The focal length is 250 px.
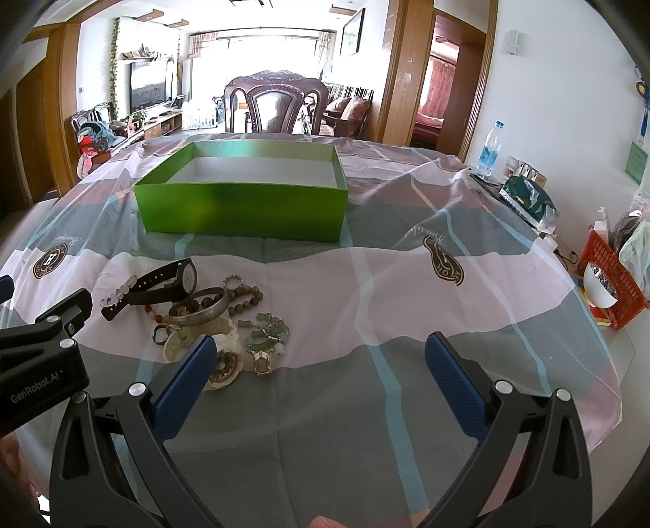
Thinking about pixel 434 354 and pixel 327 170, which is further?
pixel 327 170

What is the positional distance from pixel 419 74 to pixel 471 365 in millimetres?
2446

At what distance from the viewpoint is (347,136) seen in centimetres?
243.6

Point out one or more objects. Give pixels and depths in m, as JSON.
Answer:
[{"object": "shiny green cardboard box", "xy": [243, 211], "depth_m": 0.279}, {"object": "striped tablecloth", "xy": [406, 293], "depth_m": 0.254}]

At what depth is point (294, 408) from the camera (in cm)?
16.0

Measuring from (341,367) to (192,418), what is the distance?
12.4 cm

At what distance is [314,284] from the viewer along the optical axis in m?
0.253

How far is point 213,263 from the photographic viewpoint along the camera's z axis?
0.847ft

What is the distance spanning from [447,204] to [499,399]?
0.477 m

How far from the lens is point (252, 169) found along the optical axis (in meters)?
0.402

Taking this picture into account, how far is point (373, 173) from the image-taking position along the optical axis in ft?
1.753

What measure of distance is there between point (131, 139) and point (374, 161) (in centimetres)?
335.2

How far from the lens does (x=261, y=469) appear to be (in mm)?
120

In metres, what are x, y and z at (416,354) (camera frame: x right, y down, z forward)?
(0.085, 0.081, 0.202)

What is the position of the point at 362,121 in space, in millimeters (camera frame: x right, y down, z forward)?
(427, -1510, 2325)

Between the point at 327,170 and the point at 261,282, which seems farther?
the point at 327,170

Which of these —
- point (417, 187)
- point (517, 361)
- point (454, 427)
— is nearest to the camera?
point (454, 427)

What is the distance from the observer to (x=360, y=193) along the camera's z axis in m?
0.438
